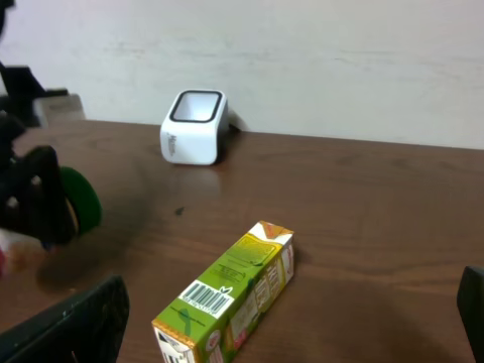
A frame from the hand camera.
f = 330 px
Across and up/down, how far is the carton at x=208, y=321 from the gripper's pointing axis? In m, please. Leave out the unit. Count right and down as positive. -0.052, 0.100
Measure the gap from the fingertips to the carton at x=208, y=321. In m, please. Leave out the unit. 0.139
